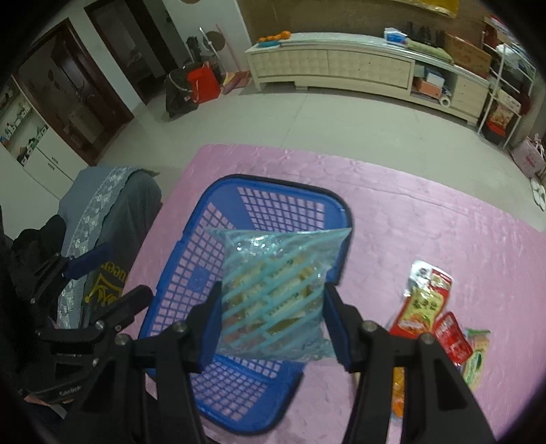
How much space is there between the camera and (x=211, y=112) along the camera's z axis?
55.16 inches

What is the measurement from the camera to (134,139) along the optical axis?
1.636 meters

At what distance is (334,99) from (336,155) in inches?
21.47

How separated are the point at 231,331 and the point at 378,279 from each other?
25.0 cm

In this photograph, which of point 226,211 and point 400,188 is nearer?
point 226,211

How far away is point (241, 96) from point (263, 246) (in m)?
1.705

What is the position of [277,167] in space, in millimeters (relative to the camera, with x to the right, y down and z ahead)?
(8, -128, 405)

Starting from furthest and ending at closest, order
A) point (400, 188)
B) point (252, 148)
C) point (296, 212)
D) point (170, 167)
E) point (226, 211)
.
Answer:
point (170, 167), point (252, 148), point (400, 188), point (226, 211), point (296, 212)

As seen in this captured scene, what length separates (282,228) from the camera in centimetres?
30.2

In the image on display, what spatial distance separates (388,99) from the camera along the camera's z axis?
1.060 metres

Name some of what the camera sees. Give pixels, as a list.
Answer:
- green-labelled packet (476, 359)

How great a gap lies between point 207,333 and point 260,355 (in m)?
0.038

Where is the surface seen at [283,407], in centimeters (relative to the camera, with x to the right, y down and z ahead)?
(0.8, 15.0, 13.2)

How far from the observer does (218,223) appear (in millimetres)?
276

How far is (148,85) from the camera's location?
2.457m

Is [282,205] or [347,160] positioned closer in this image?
[282,205]

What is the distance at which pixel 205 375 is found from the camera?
0.214 metres

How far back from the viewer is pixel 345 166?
371 millimetres
